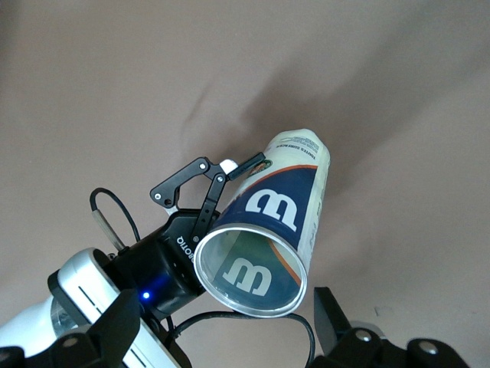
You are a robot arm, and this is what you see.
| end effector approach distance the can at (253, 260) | 76mm. |
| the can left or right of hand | Right. |
